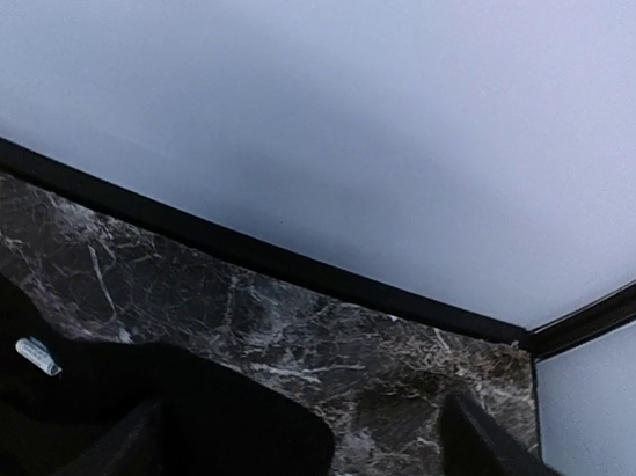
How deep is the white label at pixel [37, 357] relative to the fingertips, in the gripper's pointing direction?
That'd be 52 mm.

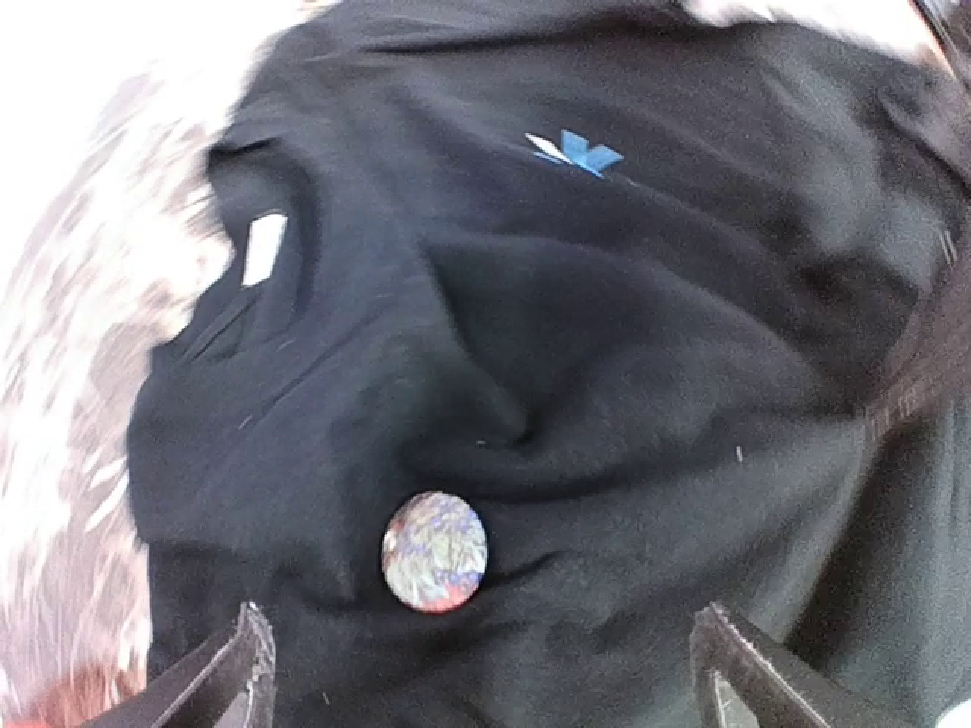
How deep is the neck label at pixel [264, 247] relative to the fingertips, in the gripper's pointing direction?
That'd be 182 mm.

